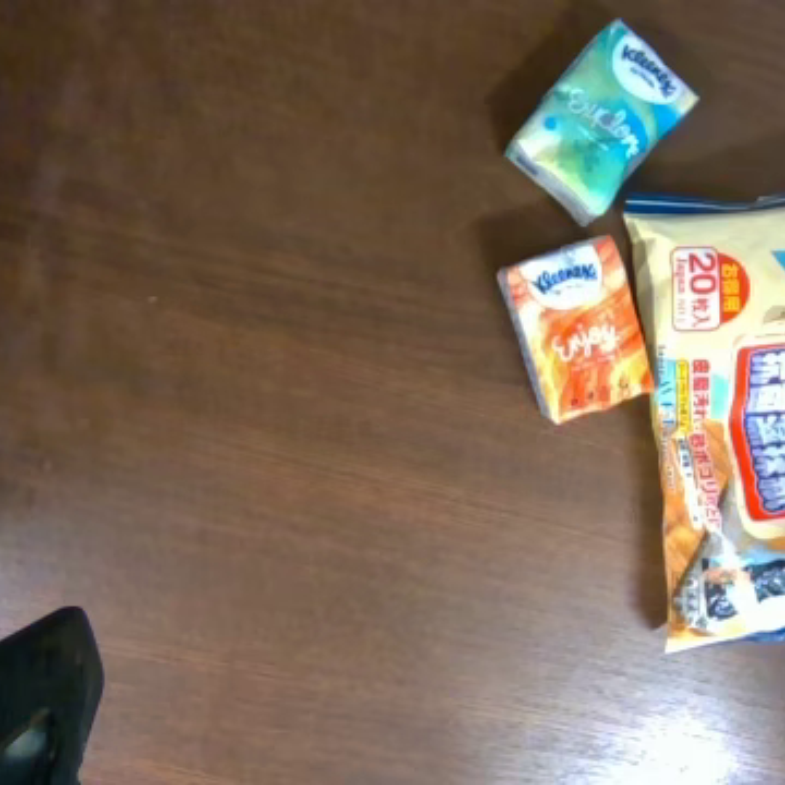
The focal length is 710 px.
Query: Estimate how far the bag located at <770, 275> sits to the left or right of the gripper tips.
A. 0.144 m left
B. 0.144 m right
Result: B
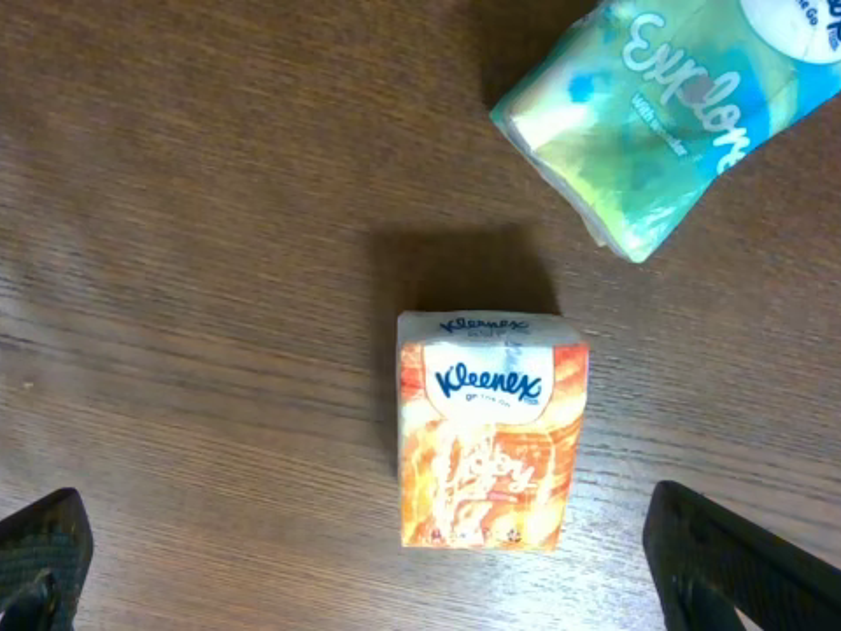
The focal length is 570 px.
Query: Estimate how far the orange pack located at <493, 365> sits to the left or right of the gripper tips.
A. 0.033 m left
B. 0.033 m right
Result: B
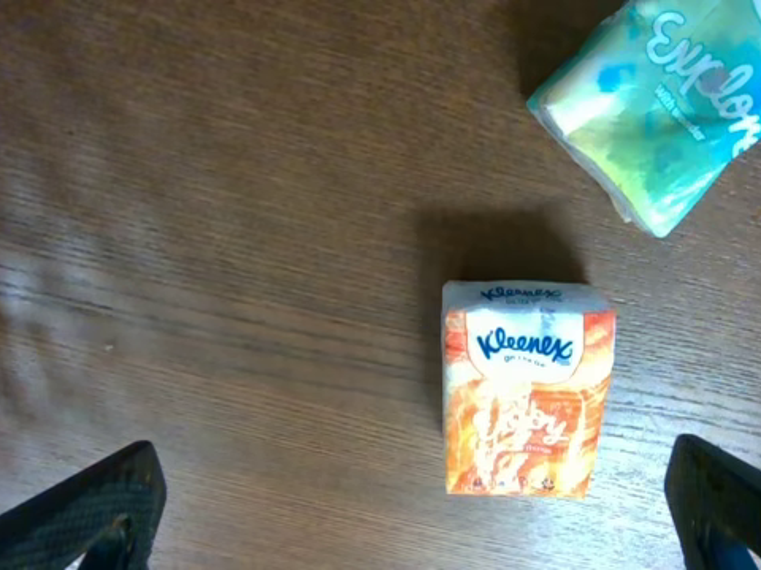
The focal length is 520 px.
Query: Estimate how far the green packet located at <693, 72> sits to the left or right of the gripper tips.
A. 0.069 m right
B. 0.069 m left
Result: A
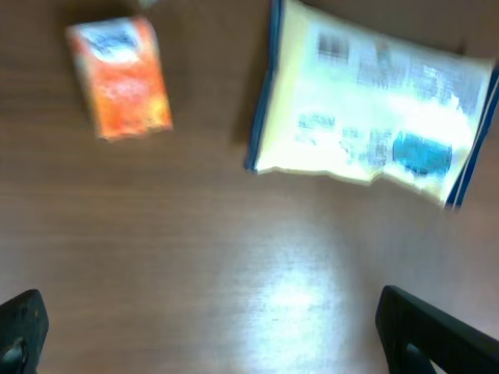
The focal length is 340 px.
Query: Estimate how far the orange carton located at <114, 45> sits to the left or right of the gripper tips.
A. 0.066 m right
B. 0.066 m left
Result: B
